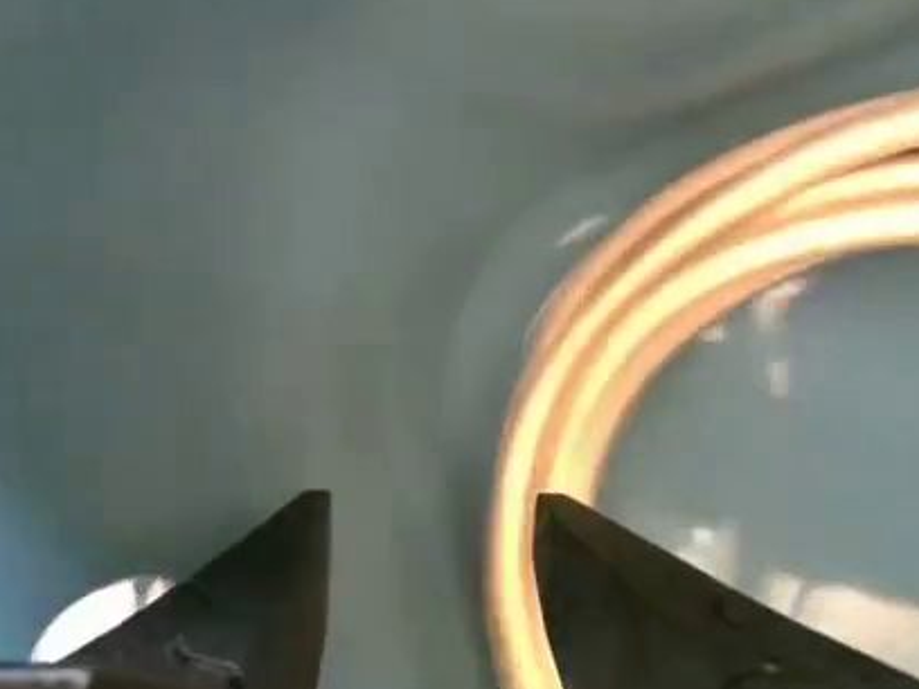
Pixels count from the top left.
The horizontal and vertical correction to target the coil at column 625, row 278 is 3 centimeters to the right and 3 centimeters up.
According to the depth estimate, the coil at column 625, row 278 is 12 centimeters from the camera.
